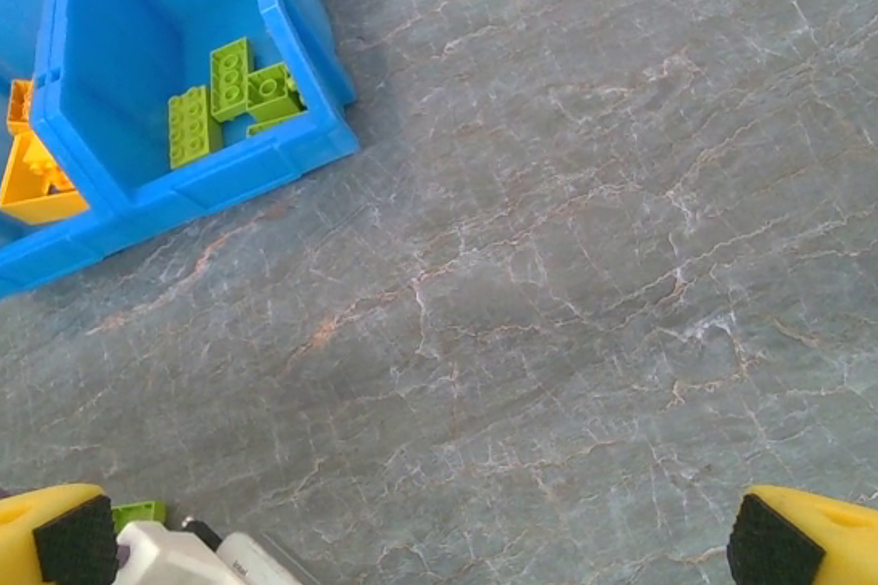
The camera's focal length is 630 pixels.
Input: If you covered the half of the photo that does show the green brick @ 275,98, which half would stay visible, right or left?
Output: right
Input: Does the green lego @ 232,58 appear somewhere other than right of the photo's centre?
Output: yes
